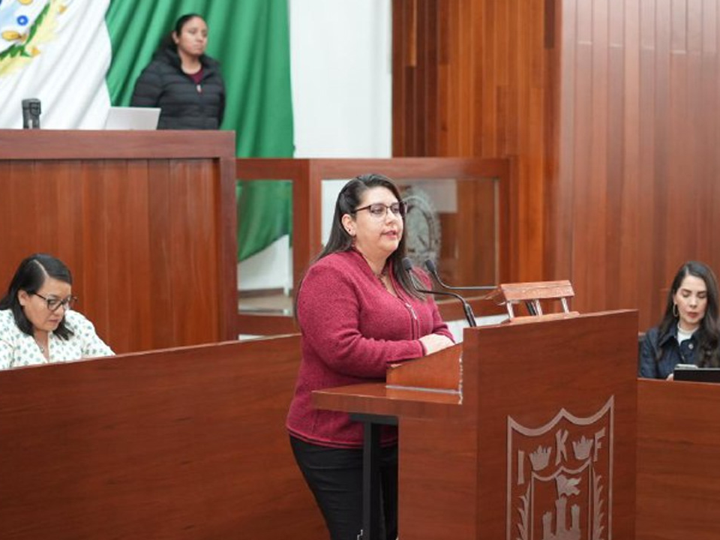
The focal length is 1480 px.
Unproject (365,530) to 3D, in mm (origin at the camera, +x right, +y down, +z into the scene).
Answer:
(13, 622, 3524)

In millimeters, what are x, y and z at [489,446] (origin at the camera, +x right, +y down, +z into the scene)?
(293, 400, 3339)

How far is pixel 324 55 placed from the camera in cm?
941

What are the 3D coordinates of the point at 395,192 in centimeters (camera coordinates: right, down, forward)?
(9, -20, 372)

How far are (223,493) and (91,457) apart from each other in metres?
0.64

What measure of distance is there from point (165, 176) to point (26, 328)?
4.60 ft

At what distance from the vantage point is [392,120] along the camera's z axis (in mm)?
9342

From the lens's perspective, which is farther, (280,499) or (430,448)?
(280,499)

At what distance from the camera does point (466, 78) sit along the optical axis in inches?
348

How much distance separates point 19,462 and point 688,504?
2.22 metres

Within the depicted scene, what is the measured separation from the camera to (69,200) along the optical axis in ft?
19.4

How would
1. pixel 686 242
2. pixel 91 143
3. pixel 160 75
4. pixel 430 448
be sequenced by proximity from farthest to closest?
pixel 686 242 > pixel 160 75 > pixel 91 143 > pixel 430 448

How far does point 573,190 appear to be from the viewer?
28.6ft

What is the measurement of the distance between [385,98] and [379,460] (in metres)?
6.16

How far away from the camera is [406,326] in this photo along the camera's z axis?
3637 mm

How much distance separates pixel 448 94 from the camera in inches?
351

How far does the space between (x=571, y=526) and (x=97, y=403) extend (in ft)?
4.77

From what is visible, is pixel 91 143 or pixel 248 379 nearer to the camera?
pixel 248 379

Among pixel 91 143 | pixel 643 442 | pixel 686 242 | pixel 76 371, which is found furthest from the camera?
pixel 686 242

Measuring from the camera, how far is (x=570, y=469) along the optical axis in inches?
143

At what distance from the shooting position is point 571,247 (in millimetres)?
8760

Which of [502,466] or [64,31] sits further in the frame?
[64,31]

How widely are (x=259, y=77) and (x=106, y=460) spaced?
16.3ft
